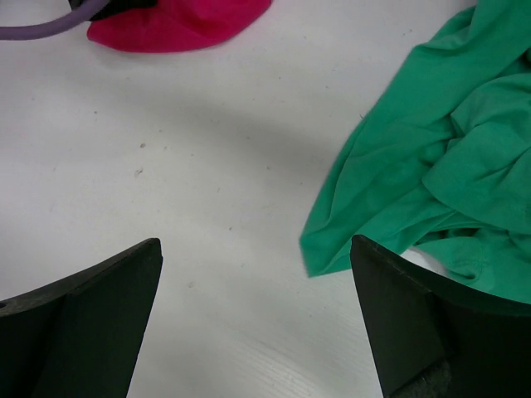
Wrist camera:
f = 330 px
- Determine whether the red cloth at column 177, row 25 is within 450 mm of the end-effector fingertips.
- Yes.
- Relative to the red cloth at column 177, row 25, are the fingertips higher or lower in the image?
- Lower.
